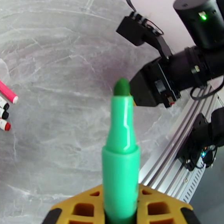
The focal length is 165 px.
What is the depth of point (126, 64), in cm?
42.4
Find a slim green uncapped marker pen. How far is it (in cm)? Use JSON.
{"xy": [121, 150], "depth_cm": 5.5}
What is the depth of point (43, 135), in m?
0.262
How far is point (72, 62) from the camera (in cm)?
34.7
